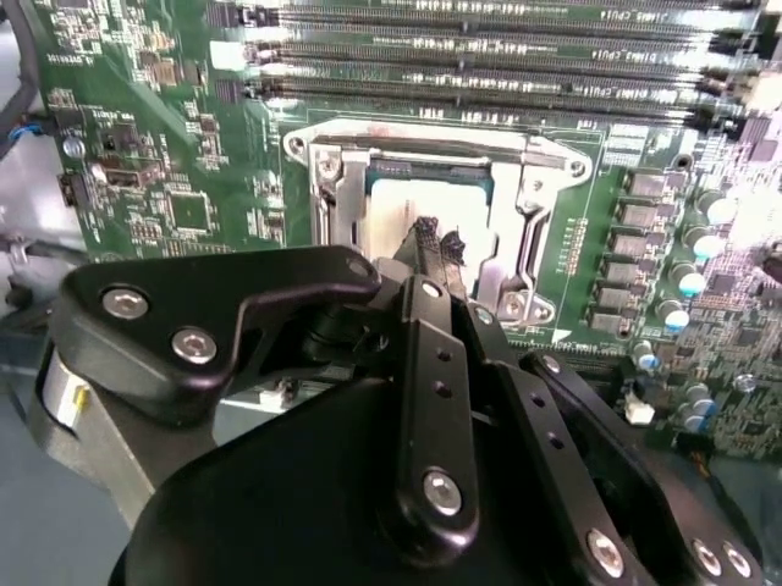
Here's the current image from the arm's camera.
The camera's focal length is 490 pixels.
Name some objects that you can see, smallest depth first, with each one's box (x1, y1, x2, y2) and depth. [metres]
- white plastic connector: [210, 40, 248, 72]; 0.140 m
- silver cylindrical capacitor: [695, 190, 738, 226]; 0.149 m
- black ram slot: [279, 43, 703, 83]; 0.149 m
- green motherboard: [29, 0, 782, 461]; 0.155 m
- silver cylindrical capacitor: [683, 226, 726, 260]; 0.155 m
- metal cpu socket bracket: [283, 118, 593, 327]; 0.157 m
- silver cylindrical capacitor: [670, 262, 707, 298]; 0.162 m
- silver cylindrical capacitor: [656, 299, 689, 333]; 0.169 m
- white plastic connector: [624, 392, 655, 426]; 0.180 m
- silver cylindrical capacitor: [632, 341, 660, 370]; 0.180 m

